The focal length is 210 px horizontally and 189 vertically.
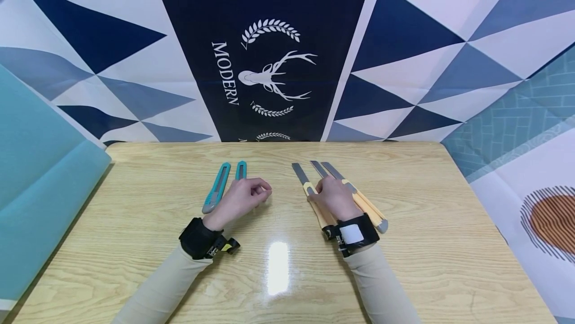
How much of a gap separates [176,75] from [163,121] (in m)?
0.181

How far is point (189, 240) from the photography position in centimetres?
35.6

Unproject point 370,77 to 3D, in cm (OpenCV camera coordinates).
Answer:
(18.3, -18.9, 43.2)

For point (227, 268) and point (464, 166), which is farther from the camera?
point (464, 166)

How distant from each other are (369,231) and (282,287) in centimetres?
20.5

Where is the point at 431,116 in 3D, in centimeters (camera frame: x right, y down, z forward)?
(37.3, -12.3, 52.5)

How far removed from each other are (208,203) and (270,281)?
231mm

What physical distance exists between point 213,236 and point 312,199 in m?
0.231

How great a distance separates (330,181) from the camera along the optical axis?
0.444 m

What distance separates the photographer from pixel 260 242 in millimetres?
462

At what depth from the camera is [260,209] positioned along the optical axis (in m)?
0.509

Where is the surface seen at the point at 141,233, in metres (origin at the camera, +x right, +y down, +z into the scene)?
(-0.308, 0.175, 0.471)

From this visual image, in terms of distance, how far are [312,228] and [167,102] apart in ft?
1.520

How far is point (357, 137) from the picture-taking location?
61.5 centimetres

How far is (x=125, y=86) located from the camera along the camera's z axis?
0.452m

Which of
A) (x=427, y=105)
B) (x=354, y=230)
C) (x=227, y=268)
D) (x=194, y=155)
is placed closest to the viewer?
(x=354, y=230)

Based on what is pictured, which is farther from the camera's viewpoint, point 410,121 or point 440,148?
point 440,148

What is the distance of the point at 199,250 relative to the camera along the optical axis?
35.9 cm

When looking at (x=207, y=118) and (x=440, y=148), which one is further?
(x=440, y=148)

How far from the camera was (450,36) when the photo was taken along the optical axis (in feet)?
1.155

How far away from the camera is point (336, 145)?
25.04 inches

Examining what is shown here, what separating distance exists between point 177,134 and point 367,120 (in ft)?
1.736

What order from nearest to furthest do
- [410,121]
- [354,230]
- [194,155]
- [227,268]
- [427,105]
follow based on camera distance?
[354,230]
[227,268]
[427,105]
[410,121]
[194,155]
